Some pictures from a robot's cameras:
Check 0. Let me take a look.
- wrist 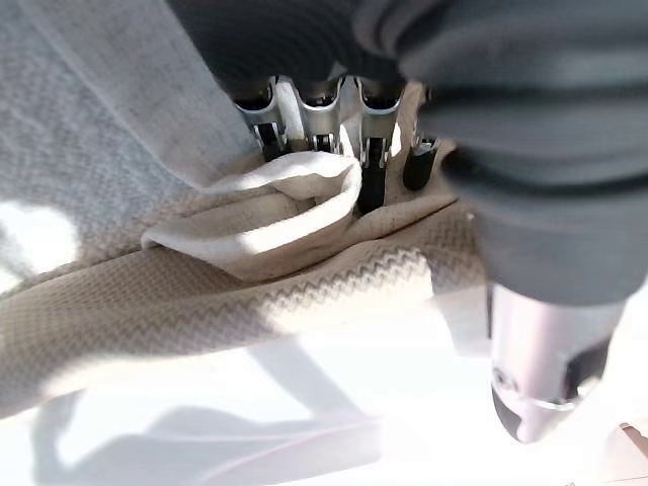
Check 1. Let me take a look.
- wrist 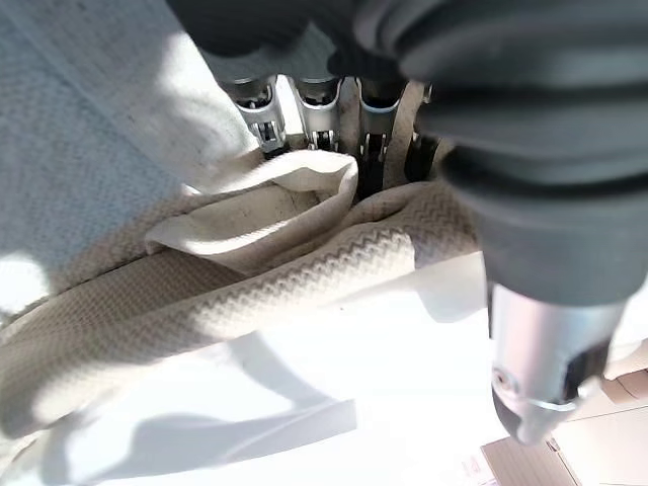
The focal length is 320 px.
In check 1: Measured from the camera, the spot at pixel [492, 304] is 7.4 cm away.
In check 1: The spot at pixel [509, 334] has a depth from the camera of 7.2 cm.
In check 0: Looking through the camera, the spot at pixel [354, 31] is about 5.6 cm away.
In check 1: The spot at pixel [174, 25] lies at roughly 9.8 cm from the camera.
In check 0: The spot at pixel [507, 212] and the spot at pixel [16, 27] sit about 14.7 cm from each other.
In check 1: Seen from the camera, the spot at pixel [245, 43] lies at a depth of 6.5 cm.
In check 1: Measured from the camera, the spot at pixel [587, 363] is 6.7 cm away.
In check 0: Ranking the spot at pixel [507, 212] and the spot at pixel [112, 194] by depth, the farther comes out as the spot at pixel [112, 194].
